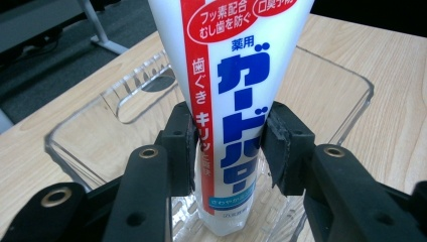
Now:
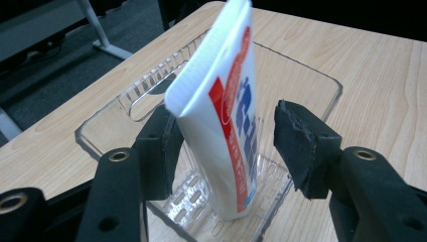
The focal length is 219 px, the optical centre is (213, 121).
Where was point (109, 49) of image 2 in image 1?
[107, 45]
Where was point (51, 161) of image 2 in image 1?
[36, 164]
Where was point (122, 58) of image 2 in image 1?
[118, 54]
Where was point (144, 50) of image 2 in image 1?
[141, 45]
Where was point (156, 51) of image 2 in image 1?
[154, 46]
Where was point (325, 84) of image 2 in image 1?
[352, 82]
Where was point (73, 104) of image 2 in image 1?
[62, 101]
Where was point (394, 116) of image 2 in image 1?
[412, 120]
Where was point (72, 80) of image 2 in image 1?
[68, 75]
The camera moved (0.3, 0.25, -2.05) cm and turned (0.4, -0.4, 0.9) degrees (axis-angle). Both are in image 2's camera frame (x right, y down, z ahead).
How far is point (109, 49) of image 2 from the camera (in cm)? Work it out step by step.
Same point in image 1: (107, 45)
Lens distortion: small
Corrected for the turn = (107, 45) rotated by (-0.4, 0.4, -0.9) degrees = (108, 49)
Disparity in x = 108 - 109 = -1 px, too small to triangulate
Estimated depth ~ 143.6 cm
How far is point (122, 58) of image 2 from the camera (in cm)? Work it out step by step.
Same point in image 1: (118, 54)
Lens distortion: small
Corrected for the turn = (118, 54) rotated by (-0.4, 0.4, -0.9) degrees = (119, 57)
Disparity in x = 119 - 122 = -3 px, too small to triangulate
Estimated depth ~ 140.0 cm
